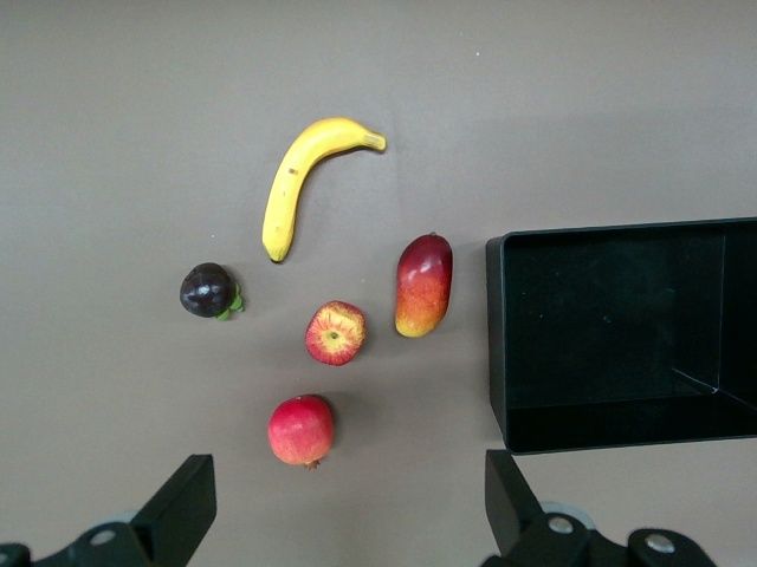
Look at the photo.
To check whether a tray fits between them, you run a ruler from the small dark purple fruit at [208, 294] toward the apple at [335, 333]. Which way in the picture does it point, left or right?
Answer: right
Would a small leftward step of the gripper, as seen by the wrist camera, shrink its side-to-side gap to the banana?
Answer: yes
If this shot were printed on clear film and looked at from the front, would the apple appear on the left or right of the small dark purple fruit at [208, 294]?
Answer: right
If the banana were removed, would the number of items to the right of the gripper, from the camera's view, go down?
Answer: no
